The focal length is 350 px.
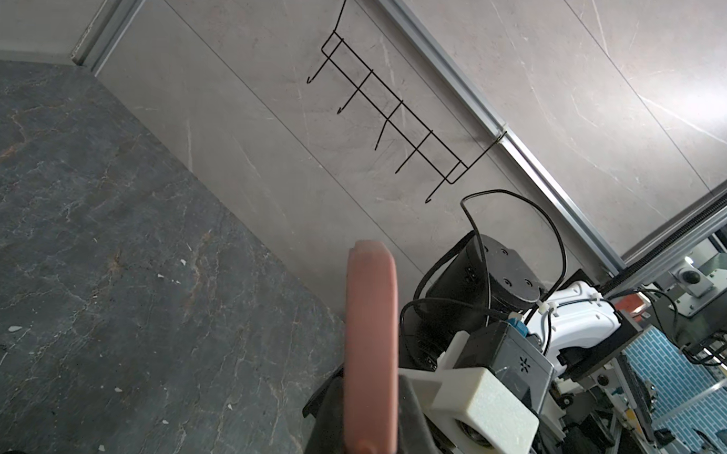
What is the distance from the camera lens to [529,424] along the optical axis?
0.14 m

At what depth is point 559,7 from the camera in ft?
1.90

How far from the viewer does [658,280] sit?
26.53 inches

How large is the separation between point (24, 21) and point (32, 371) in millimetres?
530

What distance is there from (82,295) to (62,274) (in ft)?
0.10

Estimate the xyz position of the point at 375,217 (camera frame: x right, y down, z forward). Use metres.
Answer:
(0.025, -0.021, 0.741)

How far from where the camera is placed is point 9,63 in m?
0.52

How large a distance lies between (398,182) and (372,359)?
65.4cm

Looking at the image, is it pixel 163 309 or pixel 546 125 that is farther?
pixel 546 125

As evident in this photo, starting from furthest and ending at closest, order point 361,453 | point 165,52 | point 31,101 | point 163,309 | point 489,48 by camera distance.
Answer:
point 165,52 > point 489,48 > point 31,101 > point 163,309 > point 361,453

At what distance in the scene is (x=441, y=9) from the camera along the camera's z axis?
23.64 inches

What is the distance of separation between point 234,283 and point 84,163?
0.27 m

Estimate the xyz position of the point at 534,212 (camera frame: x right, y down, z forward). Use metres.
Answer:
(0.339, -0.030, 0.692)

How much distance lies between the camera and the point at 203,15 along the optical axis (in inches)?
25.81

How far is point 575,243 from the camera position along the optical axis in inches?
27.64

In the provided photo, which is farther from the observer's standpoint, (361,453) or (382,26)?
(382,26)

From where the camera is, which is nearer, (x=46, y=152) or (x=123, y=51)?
(x=46, y=152)

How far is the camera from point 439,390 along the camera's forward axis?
0.17 metres

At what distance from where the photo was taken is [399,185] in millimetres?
710

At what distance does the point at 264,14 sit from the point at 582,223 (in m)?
0.71

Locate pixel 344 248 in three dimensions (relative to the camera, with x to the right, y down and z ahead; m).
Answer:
(-0.040, 0.041, 0.774)

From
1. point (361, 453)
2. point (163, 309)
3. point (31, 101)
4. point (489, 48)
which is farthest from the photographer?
point (489, 48)

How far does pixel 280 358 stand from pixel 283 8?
0.57 metres
